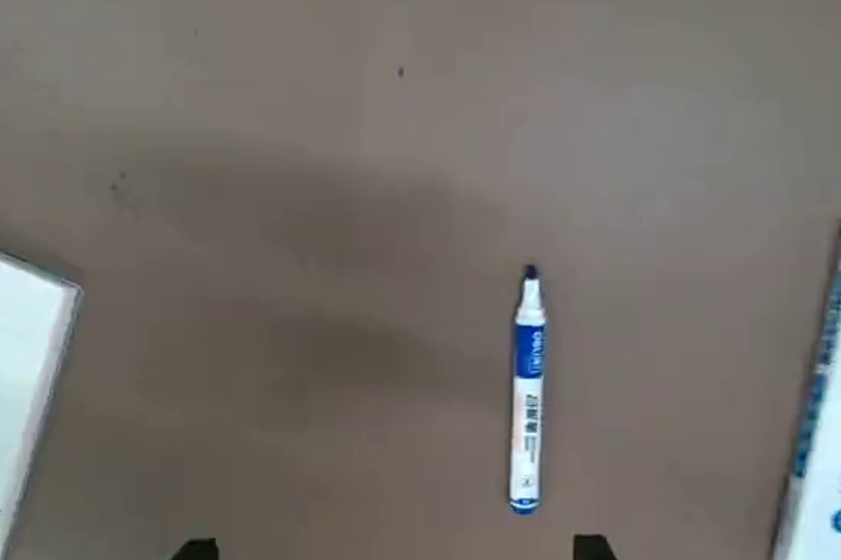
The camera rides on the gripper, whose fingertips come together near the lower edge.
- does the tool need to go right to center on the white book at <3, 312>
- nope
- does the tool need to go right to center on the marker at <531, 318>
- yep
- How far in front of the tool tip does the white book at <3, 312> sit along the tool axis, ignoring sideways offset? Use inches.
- 7.0 in
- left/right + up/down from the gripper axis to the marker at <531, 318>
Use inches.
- right 2.3 in / up 1.7 in
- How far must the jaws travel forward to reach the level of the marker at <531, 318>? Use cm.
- 15.9 cm
